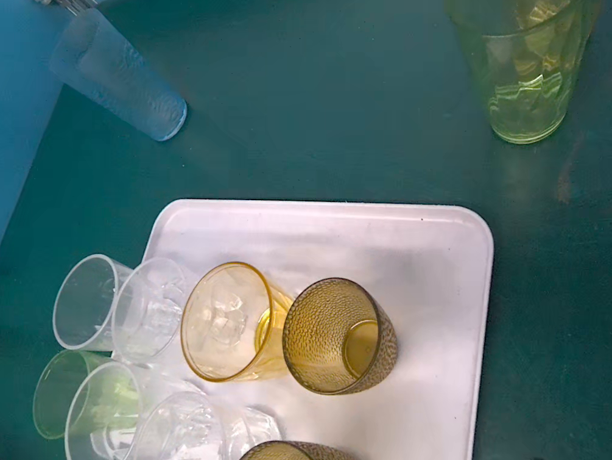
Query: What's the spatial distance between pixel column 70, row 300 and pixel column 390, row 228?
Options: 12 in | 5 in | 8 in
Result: 12 in
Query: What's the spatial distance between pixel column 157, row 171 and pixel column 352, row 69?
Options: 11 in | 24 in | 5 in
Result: 11 in
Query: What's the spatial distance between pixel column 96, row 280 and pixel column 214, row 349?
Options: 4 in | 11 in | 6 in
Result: 6 in
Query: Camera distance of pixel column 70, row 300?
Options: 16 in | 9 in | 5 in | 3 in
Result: 16 in
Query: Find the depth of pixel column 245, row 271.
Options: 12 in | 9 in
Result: 12 in
